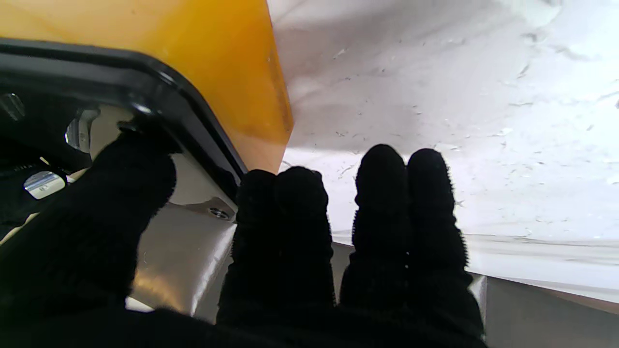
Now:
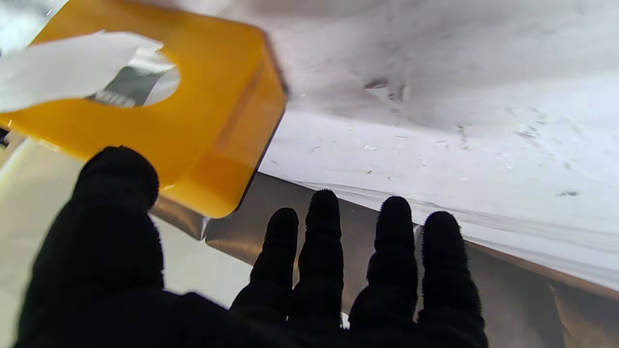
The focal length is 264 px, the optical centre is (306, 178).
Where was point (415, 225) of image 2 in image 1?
[478, 276]
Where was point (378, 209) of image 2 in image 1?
hidden
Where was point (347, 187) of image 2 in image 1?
hidden
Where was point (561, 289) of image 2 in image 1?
out of view
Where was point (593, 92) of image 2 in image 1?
out of view
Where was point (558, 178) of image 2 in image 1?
out of view
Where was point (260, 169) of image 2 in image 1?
hidden
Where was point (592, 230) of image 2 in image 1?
out of view
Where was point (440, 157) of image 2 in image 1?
[587, 137]
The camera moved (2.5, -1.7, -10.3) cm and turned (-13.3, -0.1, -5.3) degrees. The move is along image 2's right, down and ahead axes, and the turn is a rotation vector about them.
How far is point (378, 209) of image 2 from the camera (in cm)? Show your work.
In image 1: hidden, so can't triangulate
Depth by eye ≈ 49.2 cm
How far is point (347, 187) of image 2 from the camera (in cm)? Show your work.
In image 1: hidden, so can't triangulate
Depth by eye ≈ 41.9 cm
